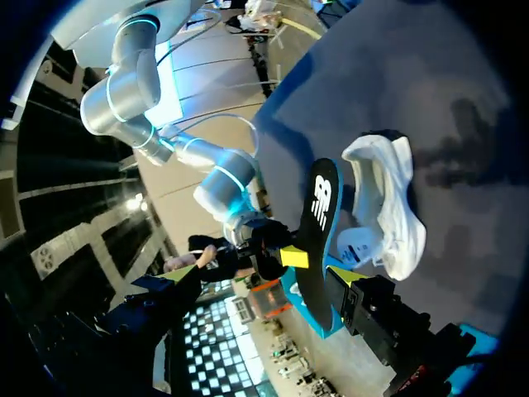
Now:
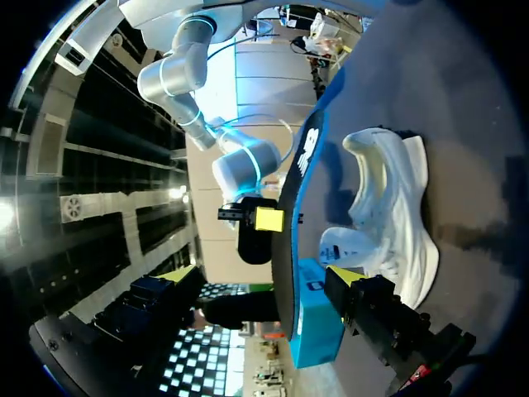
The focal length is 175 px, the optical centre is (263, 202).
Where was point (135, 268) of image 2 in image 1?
[121, 295]
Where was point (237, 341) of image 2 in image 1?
[240, 328]
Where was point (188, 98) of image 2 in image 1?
[141, 118]
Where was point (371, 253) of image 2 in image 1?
[378, 244]
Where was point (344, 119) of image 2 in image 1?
[314, 109]
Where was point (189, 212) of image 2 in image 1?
[151, 217]
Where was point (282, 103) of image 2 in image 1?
[224, 88]
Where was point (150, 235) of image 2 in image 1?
[123, 255]
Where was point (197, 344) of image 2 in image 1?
[206, 345]
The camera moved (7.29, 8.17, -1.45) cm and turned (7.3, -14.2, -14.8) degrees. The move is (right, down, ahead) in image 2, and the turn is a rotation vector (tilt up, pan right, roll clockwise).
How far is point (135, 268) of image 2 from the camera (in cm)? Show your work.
Match in image 1: (121, 295)
Lens distortion: too large to triangulate
Estimated depth ≈ 389.9 cm
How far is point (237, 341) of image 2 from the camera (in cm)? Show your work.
Match in image 1: (240, 328)
Lens distortion: too large to triangulate
Estimated depth ≈ 484.1 cm
